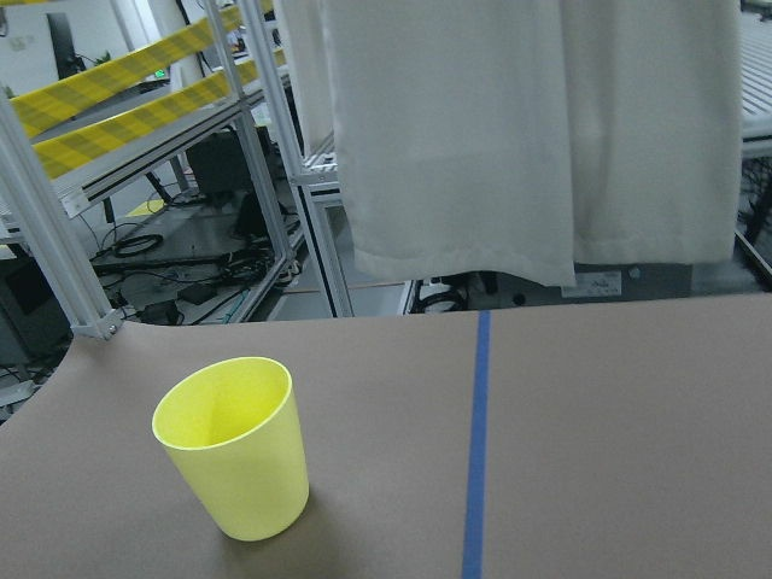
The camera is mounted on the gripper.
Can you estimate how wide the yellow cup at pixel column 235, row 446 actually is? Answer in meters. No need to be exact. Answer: The yellow cup at pixel column 235, row 446: about 0.07 m.
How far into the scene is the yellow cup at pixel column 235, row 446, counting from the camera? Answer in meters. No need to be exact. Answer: The yellow cup at pixel column 235, row 446 sits about 0.28 m away.
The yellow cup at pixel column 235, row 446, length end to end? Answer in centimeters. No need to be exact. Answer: It's 11 cm long.
